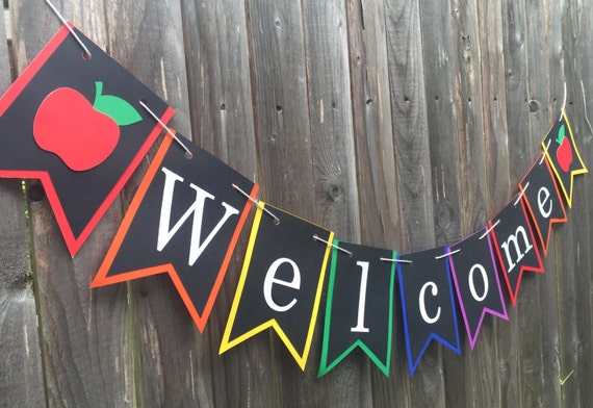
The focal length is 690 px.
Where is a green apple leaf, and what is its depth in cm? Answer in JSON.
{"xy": [114, 107], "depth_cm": 64.5}
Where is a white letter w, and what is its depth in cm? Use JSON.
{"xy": [189, 211], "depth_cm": 68.7}
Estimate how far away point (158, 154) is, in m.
0.671
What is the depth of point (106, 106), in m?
0.641
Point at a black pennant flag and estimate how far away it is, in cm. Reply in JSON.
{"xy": [181, 227], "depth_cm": 68.1}
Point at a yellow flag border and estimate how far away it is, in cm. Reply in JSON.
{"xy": [273, 322], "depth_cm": 73.9}
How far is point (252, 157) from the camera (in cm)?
75.2
